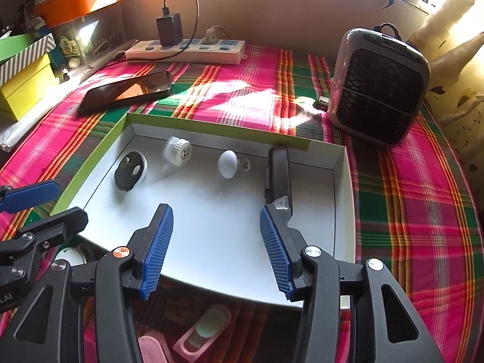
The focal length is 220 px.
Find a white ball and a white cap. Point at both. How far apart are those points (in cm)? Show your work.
White ball: at (227, 161), depth ≈ 20.0 cm
White cap: at (177, 150), depth ≈ 20.9 cm
Gap across the image ≈ 4.8 cm
Depth gap = 20.9 − 20.0 = 0.9 cm
Straight-line distance = √(gap across the image² + depth gap²) = √(4.8² + 0.9²) = 4.9 cm
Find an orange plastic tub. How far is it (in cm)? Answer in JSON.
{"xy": [75, 3], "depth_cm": 34.5}
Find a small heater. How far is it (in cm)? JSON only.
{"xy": [380, 80], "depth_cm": 17.9}
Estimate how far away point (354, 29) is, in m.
0.181
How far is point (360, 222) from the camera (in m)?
0.170
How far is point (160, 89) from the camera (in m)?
0.319
